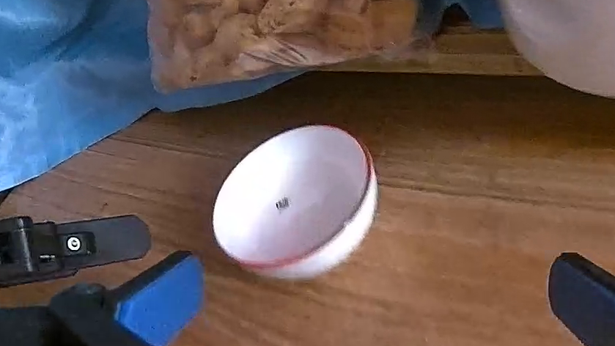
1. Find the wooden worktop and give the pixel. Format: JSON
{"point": [516, 239]}
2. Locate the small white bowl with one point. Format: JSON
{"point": [296, 208]}
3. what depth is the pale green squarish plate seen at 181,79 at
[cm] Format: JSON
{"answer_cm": null}
